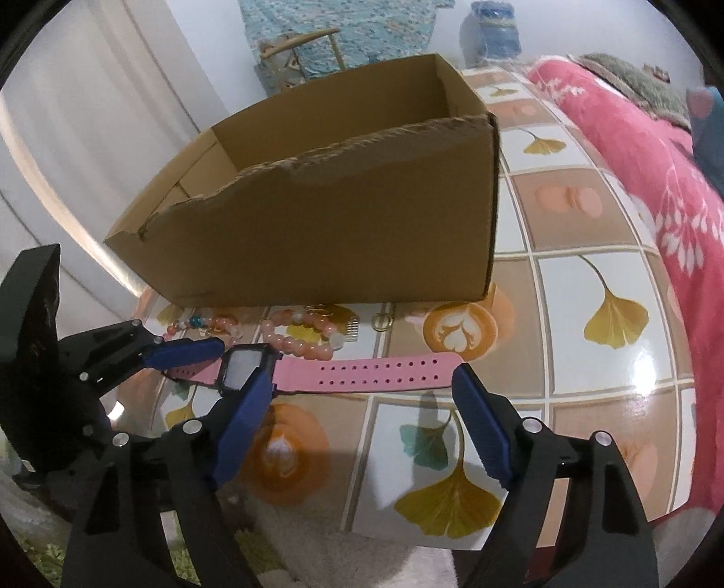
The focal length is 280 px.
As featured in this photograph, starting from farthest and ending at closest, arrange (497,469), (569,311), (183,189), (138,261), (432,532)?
(183,189) > (138,261) > (569,311) > (432,532) > (497,469)

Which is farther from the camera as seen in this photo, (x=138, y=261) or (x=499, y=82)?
(x=499, y=82)

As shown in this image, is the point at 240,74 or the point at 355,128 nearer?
the point at 355,128

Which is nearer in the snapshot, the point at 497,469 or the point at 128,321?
the point at 497,469

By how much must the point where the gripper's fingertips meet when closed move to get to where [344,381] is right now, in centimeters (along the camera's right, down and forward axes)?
(-1.0, 1.1, 2.6)

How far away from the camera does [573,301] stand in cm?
13.2

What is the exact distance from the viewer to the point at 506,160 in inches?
8.67

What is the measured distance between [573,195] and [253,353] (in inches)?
10.73

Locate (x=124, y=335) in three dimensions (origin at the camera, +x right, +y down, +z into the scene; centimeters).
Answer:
(-16.3, 2.6, 14.0)

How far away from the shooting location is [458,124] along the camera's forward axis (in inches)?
2.92

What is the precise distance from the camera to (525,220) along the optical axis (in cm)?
17.7

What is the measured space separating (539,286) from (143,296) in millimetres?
439

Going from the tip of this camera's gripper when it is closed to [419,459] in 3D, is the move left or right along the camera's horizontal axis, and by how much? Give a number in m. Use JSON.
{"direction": "right", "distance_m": 0.029}

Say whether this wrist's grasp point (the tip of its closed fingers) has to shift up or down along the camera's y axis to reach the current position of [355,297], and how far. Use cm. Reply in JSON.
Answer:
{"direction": "up", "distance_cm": 3.7}

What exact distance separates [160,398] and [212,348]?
0.099 metres

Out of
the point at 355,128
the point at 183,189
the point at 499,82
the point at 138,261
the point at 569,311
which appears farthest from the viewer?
the point at 499,82

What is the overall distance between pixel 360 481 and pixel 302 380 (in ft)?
0.227

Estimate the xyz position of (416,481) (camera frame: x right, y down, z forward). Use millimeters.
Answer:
(28, 90, 114)

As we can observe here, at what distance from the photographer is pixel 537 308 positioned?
142 mm

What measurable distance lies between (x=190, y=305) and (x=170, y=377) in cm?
7.9

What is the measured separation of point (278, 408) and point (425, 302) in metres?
0.114

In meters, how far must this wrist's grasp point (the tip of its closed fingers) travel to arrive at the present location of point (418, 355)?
0.038

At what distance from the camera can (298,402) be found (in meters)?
0.158

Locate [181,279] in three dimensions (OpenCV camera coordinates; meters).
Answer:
(-0.146, -0.016, 0.195)

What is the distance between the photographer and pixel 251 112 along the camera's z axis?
0.280 m

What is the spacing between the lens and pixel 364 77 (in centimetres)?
23.4

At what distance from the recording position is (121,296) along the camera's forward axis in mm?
934
